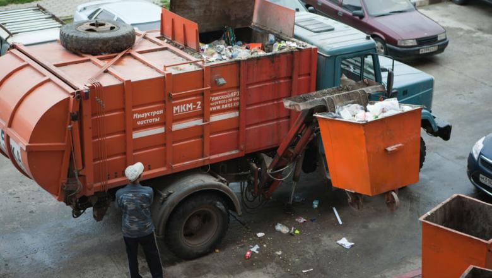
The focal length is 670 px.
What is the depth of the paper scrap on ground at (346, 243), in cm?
859.4
